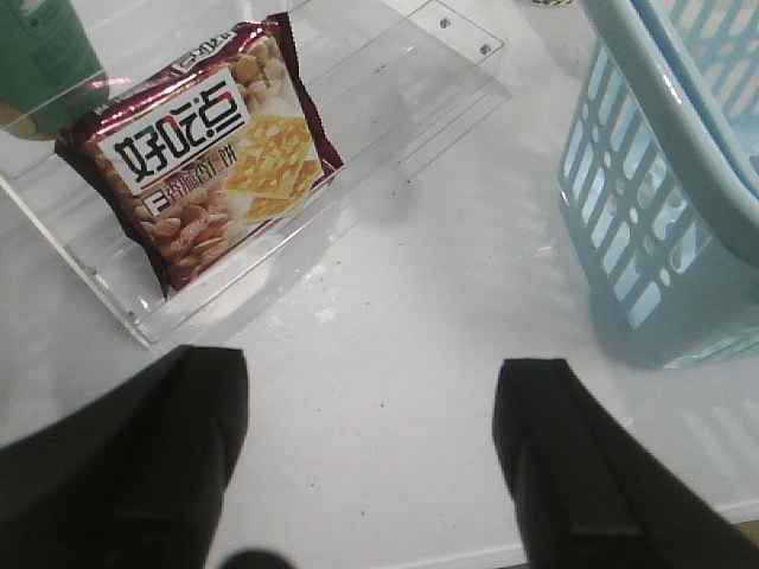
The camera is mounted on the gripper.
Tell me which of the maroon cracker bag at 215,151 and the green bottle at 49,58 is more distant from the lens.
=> maroon cracker bag
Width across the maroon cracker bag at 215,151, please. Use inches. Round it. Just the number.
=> 5
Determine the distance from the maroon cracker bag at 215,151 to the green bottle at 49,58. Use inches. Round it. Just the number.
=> 4
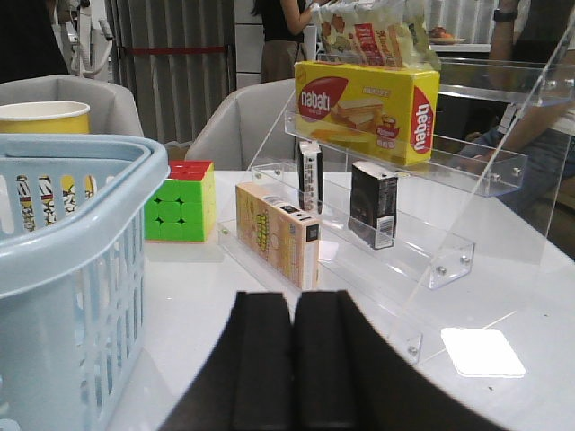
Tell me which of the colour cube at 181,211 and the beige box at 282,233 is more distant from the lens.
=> colour cube
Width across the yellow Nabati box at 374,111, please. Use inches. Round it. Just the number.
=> 4
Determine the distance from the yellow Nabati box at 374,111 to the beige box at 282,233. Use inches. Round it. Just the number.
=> 6
